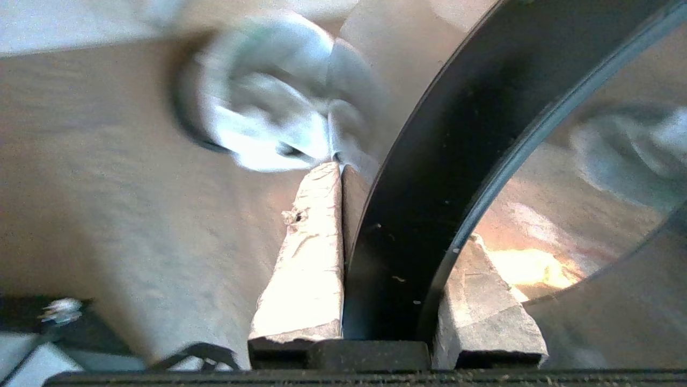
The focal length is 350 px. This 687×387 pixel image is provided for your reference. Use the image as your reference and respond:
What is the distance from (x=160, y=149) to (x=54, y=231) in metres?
0.228

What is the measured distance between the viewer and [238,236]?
0.803m

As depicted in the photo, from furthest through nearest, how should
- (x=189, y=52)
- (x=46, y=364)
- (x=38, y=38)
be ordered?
(x=189, y=52), (x=38, y=38), (x=46, y=364)

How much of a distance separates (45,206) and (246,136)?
0.395 meters

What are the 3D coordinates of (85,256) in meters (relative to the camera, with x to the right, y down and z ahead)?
(-0.490, 0.111, 0.649)

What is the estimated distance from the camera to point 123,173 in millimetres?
655

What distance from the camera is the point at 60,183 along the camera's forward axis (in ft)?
1.973

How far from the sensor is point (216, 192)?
2.492ft

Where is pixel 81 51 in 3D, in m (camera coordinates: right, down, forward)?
(-0.448, -0.247, 0.585)

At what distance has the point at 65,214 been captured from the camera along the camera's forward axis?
0.616 metres

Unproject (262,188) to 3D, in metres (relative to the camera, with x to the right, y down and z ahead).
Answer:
(-0.195, -0.019, 0.814)

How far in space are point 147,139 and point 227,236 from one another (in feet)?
0.854

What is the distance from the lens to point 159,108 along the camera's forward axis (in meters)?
0.669

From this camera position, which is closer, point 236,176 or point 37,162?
point 37,162

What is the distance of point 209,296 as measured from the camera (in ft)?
2.602

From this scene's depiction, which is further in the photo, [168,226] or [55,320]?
[168,226]

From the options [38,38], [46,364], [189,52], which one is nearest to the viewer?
[46,364]

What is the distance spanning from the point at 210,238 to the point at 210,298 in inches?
5.59

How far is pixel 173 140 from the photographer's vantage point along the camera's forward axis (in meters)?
0.693

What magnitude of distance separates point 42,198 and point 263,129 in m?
0.412

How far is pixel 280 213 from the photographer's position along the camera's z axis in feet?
2.782

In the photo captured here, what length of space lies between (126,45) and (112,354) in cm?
52.6

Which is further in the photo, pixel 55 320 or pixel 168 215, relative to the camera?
pixel 168 215
